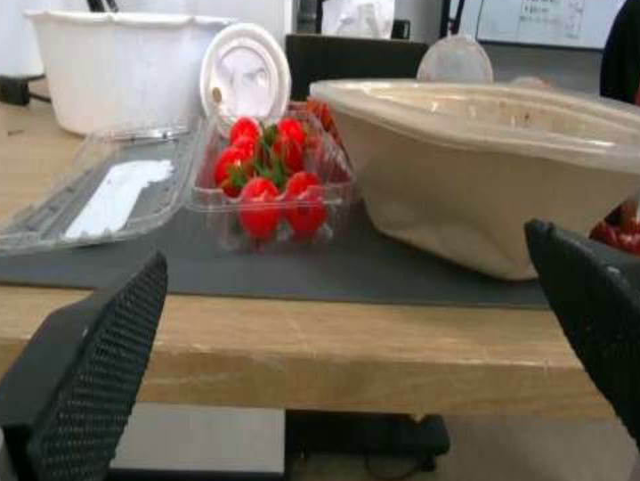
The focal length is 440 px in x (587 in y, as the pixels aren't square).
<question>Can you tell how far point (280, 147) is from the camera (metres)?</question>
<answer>Roughly 0.314 m</answer>
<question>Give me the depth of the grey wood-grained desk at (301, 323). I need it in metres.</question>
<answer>I can't find the grey wood-grained desk in this picture.</answer>
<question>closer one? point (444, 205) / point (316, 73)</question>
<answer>Point (444, 205)</answer>
